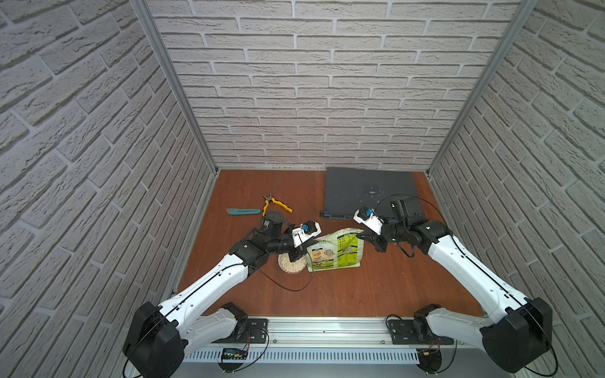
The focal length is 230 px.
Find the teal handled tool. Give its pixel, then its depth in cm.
(231, 211), 104.7 cm
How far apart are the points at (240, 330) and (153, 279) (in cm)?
39.0
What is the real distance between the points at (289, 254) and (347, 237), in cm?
20.8
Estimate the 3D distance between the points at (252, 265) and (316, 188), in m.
0.648
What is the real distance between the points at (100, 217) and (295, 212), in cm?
66.6
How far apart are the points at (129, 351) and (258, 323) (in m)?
0.410
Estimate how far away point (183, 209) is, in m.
0.989
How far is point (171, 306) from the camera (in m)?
0.429
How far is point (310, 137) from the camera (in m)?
1.115
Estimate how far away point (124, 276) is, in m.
0.676
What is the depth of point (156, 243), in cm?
81.1
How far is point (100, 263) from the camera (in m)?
0.598
